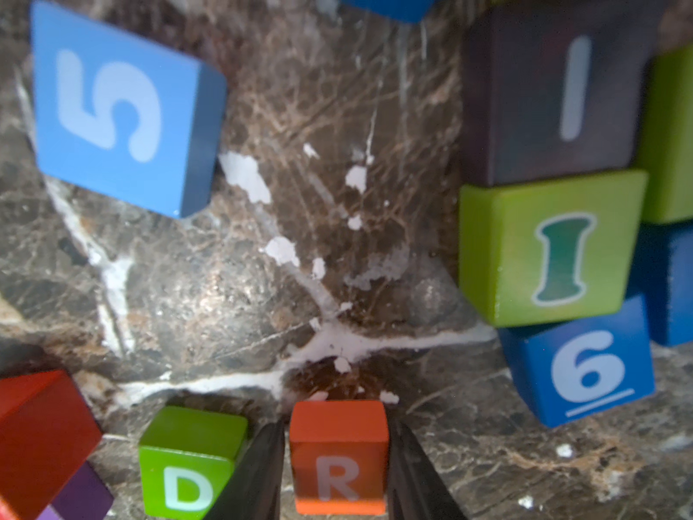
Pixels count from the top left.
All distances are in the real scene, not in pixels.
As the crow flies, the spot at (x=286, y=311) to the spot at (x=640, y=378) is 92 millimetres.
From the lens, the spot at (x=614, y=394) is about 77 millimetres away.
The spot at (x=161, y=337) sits 87 millimetres from the camera.
